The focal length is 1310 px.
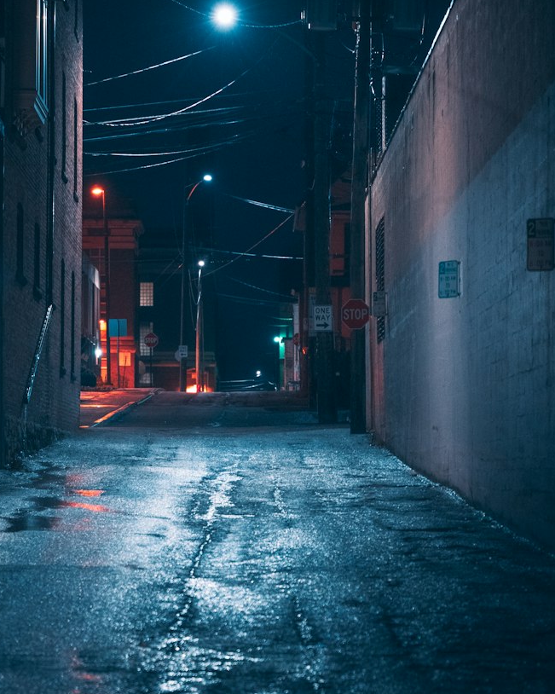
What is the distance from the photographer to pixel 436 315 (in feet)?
55.2

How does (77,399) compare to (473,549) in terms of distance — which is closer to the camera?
(473,549)

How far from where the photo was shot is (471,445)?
13.9 metres

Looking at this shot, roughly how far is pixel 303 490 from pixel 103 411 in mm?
24672

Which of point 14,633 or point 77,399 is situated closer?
point 14,633

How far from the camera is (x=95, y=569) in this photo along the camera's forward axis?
361 inches

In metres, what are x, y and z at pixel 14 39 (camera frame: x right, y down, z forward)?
(-4.39, -5.12, 21.47)

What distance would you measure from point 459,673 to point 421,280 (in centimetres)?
1277

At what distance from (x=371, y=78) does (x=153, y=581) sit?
2196cm

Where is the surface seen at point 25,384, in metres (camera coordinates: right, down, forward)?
(-4.38, 0.66, 22.67)

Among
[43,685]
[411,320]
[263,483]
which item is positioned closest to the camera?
[43,685]

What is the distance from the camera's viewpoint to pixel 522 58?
36.2 ft

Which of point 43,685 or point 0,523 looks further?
point 0,523

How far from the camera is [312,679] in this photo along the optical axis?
5968mm

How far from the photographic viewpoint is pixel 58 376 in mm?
26856

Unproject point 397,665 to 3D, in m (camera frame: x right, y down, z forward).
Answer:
(0.56, 1.49, 6.27)

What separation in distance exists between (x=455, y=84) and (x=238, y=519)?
5700 millimetres

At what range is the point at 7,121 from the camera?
67.7 ft

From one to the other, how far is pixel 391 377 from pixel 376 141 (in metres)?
11.2

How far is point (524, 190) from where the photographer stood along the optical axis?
10894mm

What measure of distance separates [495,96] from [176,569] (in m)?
5.70

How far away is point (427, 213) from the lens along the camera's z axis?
57.6 feet

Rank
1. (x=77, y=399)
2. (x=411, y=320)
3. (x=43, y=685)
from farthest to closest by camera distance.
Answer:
(x=77, y=399) → (x=411, y=320) → (x=43, y=685)
